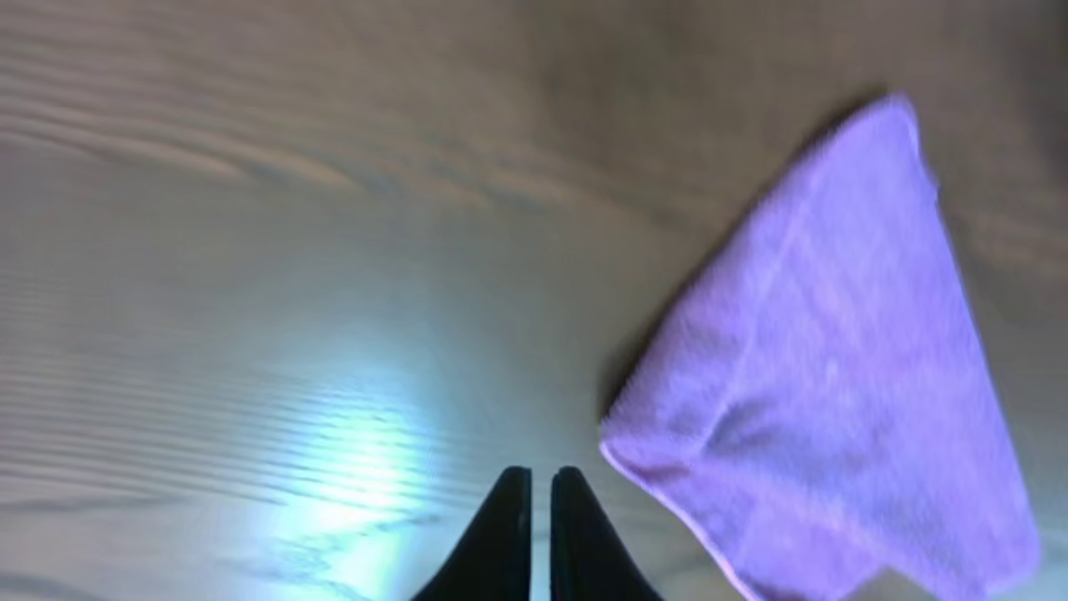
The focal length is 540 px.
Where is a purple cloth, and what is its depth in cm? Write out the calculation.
Position in the image: (806, 426)
Opposite edges: (603, 446), (976, 335)
Apparent size = sqrt((976 - 603)^2 + (446 - 335)^2) = 389 px
Physical size: about 23.5 cm
Distance from the camera = focal length * physical size / apparent size = 540 * 23.5 / 389 = 32.6 cm
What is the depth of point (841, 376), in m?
0.321
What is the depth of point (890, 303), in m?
0.321
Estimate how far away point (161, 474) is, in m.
0.297
